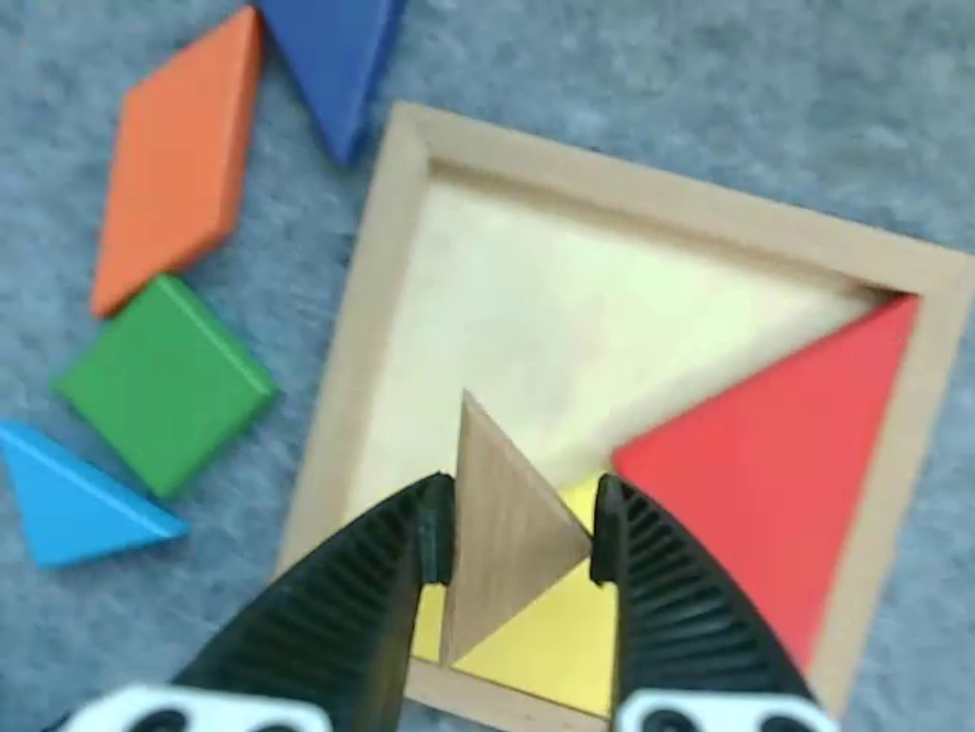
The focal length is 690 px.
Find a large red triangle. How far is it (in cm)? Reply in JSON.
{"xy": [777, 473], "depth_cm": 13.6}
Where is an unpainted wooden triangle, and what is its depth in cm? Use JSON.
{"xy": [497, 534], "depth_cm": 11.4}
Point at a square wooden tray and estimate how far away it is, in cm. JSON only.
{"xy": [364, 288], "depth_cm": 14.4}
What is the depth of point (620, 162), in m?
0.139
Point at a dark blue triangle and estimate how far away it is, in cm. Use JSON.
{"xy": [337, 54], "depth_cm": 14.2}
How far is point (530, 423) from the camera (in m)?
0.148
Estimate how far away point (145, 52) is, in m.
0.154
